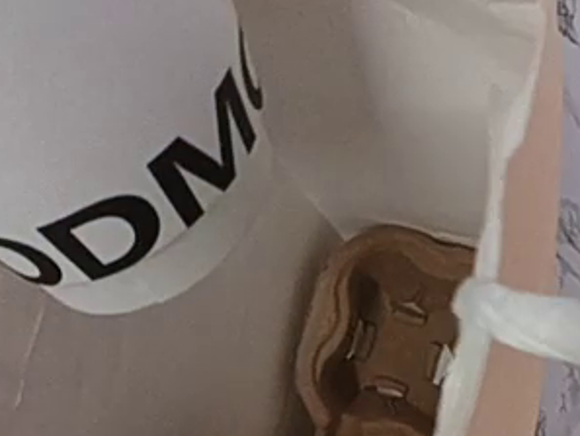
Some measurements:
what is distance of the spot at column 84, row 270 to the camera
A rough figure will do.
5 in

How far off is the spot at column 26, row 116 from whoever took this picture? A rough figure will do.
4 in

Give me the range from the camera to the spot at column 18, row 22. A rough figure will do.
3 in

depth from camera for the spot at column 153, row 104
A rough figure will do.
4 in

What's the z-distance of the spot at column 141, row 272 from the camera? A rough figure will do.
5 in

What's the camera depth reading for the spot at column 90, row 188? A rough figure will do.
4 in

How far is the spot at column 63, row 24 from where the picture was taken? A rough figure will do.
3 in

